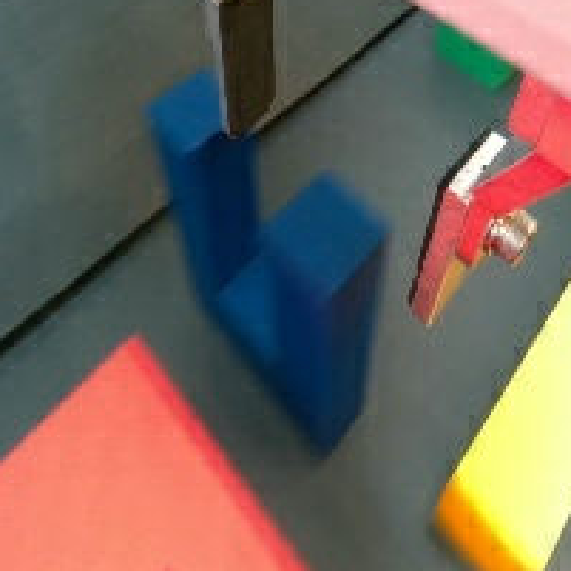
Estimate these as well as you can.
Comparing the spot at pixel (x=171, y=18) with the spot at pixel (x=61, y=492), the object at greater depth is the spot at pixel (x=171, y=18).
Given the spot at pixel (x=453, y=430) and the spot at pixel (x=225, y=515), the farther one from the lens is the spot at pixel (x=453, y=430).
The image puts the spot at pixel (x=120, y=433) at a depth of 16.3 cm.
Of the two, the spot at pixel (x=9, y=240) and the spot at pixel (x=529, y=419), the farther is the spot at pixel (x=9, y=240).
